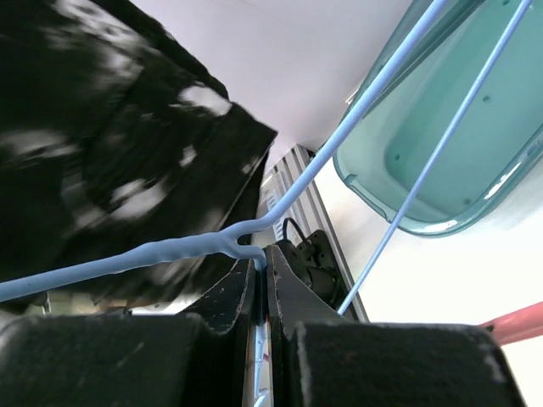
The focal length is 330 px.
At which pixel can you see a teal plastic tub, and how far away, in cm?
[463,161], 42.4 cm

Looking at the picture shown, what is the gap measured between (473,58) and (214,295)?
0.511m

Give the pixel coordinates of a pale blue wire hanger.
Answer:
(191, 248)

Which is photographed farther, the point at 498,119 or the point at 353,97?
the point at 353,97

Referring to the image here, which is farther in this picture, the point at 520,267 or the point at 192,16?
the point at 192,16

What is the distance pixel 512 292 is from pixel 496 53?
29.4 centimetres

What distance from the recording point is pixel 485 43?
1.434ft

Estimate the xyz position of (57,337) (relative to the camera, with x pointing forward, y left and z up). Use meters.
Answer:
(0.032, 0.021, -0.013)

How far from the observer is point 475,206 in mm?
330

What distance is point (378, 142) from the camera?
1.731ft

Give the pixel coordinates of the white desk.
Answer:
(442, 283)

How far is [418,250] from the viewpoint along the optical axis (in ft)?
1.452

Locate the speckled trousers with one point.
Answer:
(110, 144)

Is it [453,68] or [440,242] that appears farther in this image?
[453,68]

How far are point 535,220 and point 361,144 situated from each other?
24.6 centimetres

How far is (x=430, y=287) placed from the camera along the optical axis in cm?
41.8

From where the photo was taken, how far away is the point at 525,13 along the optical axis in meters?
0.406

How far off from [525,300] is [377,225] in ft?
0.676

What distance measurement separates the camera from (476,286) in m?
0.378

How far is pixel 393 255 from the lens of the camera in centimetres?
47.0

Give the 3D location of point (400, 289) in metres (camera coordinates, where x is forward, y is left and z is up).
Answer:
(0.449, -0.176, -0.113)
